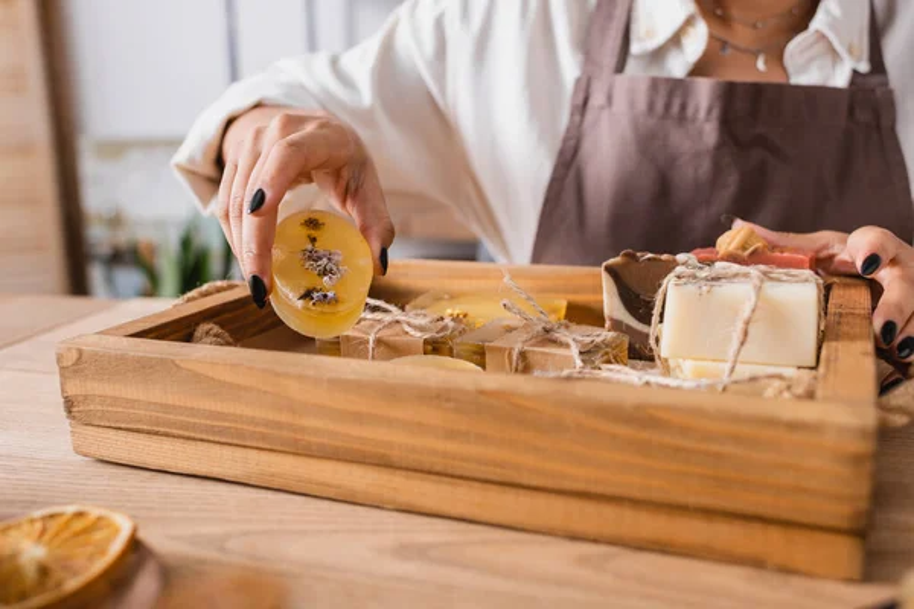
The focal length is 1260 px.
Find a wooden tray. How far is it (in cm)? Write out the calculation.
Location: (497, 427)
Edges: (64, 378), (869, 469)
Size in pixels = √((869 − 64)² + (469 − 378)²) = 810 px
Physical size ≈ 38.0 cm
Depth = focal length × physical size ÷ size in pixels = 1260 × 38.0 ÷ 810 = 59.1 cm
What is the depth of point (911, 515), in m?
0.603
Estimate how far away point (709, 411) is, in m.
0.550
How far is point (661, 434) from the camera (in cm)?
55.9
